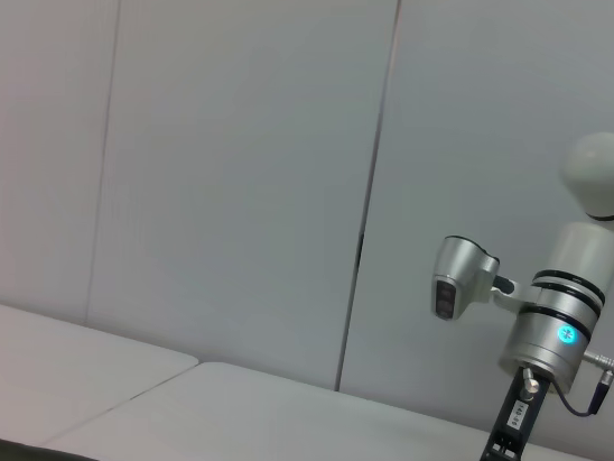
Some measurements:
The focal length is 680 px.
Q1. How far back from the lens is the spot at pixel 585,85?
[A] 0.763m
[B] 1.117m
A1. [A] 0.763m

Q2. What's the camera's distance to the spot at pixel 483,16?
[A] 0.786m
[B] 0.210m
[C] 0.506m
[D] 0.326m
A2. [A] 0.786m

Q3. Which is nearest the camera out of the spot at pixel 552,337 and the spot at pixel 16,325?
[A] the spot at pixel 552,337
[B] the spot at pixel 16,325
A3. [A] the spot at pixel 552,337

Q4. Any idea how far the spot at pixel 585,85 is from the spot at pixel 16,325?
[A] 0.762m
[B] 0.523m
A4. [A] 0.762m

